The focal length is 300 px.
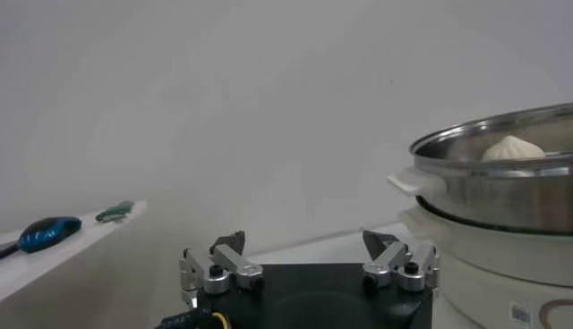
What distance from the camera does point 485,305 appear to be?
1.086ft

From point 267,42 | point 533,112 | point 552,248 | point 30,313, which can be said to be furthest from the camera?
point 30,313

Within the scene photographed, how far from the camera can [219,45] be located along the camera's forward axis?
621 millimetres

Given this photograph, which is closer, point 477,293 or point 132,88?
point 477,293

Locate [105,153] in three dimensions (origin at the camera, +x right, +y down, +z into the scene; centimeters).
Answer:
(-41.8, -3.2, 66.3)

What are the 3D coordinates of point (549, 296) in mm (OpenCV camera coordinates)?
(250, 124, 281)

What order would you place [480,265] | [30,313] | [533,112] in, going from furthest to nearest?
[30,313]
[533,112]
[480,265]

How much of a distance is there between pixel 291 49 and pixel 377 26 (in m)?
0.188

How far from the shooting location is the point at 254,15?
61.1cm

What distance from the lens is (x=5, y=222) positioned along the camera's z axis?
2.292 ft

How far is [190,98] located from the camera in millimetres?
642

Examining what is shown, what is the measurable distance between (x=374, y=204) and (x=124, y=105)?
0.609 metres

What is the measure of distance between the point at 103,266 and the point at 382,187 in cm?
71.6

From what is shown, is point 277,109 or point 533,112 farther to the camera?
point 277,109

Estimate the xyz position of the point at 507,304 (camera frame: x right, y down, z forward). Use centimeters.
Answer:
(23.2, 14.6, 31.0)

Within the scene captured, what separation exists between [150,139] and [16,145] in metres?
0.304

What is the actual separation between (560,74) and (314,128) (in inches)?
20.97

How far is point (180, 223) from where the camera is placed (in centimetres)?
70.4

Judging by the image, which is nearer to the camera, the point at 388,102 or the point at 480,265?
the point at 480,265

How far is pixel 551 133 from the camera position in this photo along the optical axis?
447 millimetres

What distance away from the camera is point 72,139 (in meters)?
0.656

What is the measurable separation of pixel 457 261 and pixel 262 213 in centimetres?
43.9

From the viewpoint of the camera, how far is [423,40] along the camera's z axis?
24.61 inches
